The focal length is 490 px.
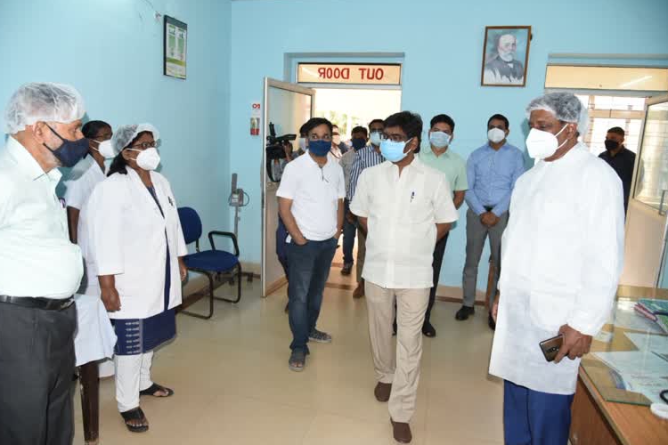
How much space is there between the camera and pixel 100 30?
342cm

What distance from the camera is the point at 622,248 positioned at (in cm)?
178

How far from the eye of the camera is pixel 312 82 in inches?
217

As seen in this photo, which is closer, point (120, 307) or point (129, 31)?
point (120, 307)

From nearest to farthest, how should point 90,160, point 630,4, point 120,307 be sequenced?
point 120,307
point 90,160
point 630,4

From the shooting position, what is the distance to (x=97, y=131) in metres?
3.04

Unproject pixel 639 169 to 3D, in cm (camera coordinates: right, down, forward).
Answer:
(301, -52, 482)

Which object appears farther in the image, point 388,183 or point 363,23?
point 363,23

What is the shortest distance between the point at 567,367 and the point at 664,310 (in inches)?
31.8

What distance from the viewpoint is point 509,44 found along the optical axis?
4625mm

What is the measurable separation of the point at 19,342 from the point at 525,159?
4.40 metres

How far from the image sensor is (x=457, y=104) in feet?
16.0

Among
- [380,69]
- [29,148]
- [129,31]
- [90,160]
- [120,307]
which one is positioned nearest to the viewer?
[29,148]

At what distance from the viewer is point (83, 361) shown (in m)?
2.22

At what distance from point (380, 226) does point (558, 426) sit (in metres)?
1.22

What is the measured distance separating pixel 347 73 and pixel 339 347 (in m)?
3.09

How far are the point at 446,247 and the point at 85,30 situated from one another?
3.69m

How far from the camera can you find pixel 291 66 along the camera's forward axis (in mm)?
5465

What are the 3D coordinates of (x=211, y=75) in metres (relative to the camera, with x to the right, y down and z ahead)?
(-1.25, -1.51, 4.99)

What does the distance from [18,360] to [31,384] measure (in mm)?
100

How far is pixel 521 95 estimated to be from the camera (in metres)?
4.71

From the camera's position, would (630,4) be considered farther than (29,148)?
Yes

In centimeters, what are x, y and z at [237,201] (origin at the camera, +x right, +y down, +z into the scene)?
(-104, -23, 526)
